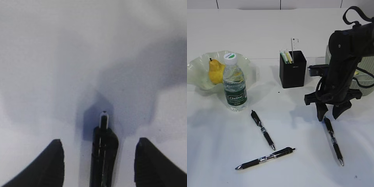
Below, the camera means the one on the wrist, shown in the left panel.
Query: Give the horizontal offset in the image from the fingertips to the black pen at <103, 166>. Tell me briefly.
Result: About 4 millimeters right, I think.
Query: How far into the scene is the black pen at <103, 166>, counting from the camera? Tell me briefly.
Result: Around 132 millimeters.
